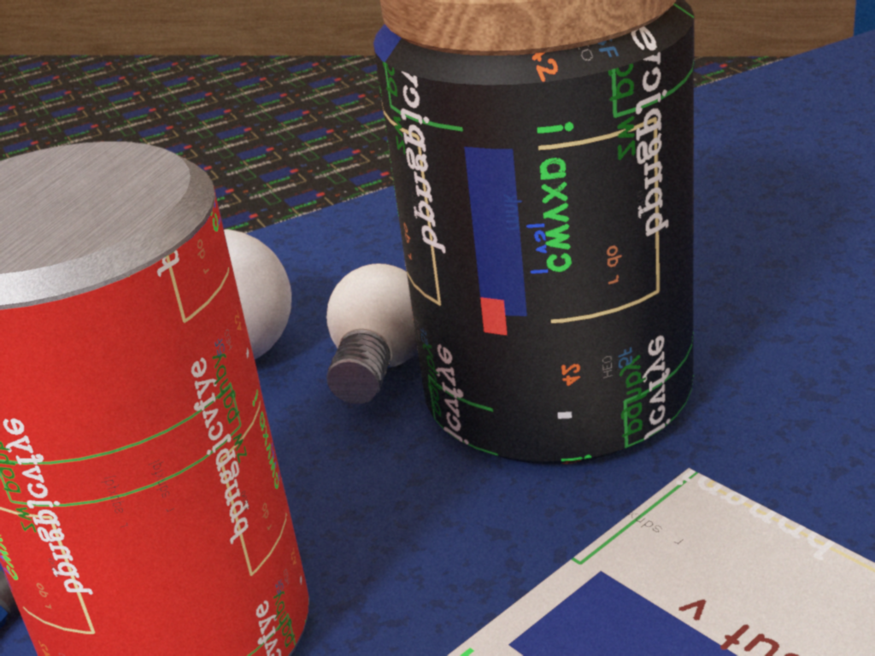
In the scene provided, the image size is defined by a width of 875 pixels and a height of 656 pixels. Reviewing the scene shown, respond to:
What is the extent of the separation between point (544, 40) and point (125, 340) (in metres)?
0.12

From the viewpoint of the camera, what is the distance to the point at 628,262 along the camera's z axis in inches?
12.08

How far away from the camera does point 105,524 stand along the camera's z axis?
241 millimetres

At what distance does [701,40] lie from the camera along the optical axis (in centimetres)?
298.6

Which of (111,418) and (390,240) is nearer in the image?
(111,418)

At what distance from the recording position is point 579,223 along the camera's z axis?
296 millimetres

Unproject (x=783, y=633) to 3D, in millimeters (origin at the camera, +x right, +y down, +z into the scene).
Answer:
(81, 72, 282)

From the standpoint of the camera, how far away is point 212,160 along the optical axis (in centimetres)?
279.7

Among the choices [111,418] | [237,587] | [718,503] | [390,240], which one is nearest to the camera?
[111,418]

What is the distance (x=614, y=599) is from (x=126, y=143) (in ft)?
0.52

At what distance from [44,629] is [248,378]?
0.237 ft

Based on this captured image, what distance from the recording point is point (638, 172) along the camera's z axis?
0.969ft

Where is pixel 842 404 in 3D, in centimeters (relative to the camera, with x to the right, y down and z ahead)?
(11.9, 2.2, 35.3)

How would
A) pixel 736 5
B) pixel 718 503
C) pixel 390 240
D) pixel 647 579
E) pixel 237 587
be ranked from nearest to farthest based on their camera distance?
pixel 237 587
pixel 647 579
pixel 718 503
pixel 390 240
pixel 736 5

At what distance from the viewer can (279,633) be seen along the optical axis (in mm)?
282

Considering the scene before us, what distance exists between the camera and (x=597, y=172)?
29.0 centimetres

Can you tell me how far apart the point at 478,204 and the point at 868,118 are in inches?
11.31

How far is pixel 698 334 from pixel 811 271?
0.183ft

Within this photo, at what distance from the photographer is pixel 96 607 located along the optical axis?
0.830ft

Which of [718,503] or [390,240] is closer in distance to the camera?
[718,503]

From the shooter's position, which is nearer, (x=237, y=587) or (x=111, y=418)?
(x=111, y=418)

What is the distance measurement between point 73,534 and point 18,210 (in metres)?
0.07

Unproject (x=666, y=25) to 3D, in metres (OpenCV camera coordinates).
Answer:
(0.055, -0.073, 0.290)
